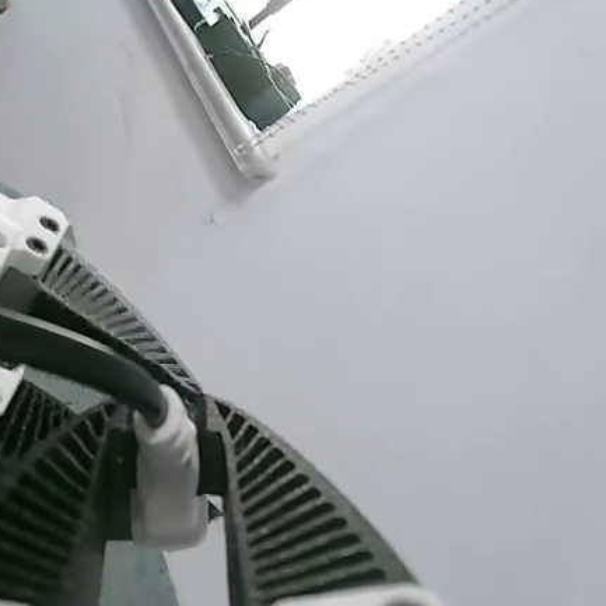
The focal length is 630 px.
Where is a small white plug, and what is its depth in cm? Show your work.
Pixel: (156, 482)
Edges: (136, 468), (199, 468)
Size in pixels = 199 - 136 = 63 px
Physical size ≈ 1.1 cm
Distance = focal length * physical size / size in pixels = 630 * 1.1 / 63 = 11.0 cm
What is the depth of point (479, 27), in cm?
61.1
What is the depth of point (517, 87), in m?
0.572
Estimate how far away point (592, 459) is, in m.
0.446
